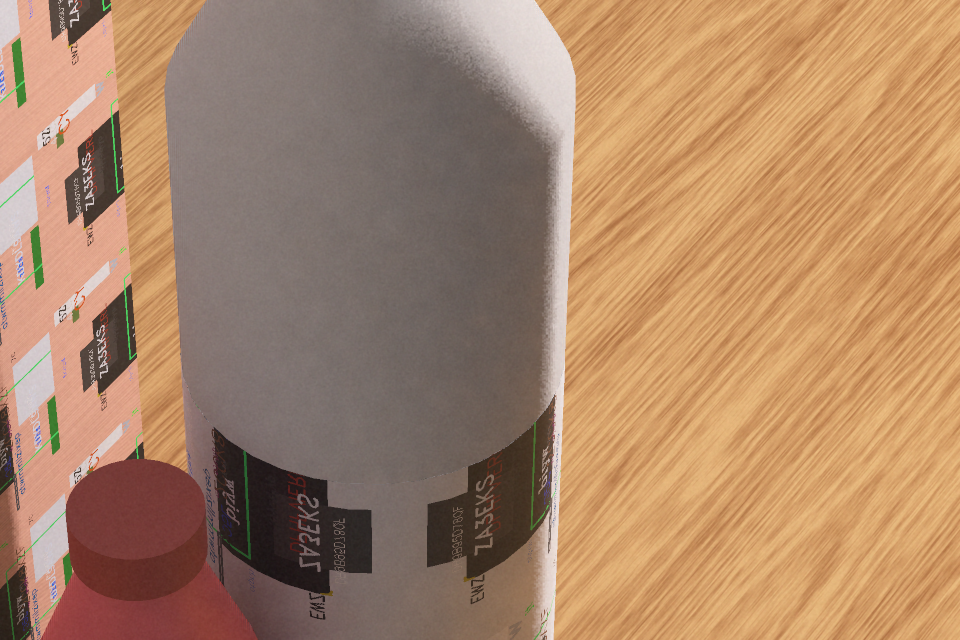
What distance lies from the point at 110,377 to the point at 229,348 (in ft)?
0.527

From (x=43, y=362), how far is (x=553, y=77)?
198 millimetres

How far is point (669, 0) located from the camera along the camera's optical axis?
1.144 meters

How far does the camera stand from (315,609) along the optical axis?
0.792 meters

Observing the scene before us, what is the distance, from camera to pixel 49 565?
3.001 feet

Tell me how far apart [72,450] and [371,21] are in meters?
0.239

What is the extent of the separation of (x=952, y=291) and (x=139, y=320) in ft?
0.798

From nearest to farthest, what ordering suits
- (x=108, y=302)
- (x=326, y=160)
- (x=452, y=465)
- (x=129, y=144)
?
(x=326, y=160) → (x=452, y=465) → (x=108, y=302) → (x=129, y=144)

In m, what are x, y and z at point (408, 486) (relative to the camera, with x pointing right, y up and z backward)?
(-0.016, -0.037, -0.764)

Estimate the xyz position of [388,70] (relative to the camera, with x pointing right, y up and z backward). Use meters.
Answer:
(-0.019, 0.050, -0.702)

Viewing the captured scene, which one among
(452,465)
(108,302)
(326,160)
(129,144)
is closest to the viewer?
(326,160)

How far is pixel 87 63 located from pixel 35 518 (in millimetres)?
131

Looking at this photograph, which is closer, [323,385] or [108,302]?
[323,385]

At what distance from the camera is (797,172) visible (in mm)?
1080

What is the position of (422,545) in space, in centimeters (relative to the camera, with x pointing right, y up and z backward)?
(-1.3, -5.1, -77.8)

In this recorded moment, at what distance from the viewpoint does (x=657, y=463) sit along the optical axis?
0.986m

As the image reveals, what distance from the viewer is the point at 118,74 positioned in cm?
111.1

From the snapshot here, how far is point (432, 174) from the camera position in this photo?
0.709 m

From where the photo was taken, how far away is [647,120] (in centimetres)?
109.8

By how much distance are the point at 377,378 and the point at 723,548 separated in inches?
9.63

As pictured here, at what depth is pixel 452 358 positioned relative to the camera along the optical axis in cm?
74.1
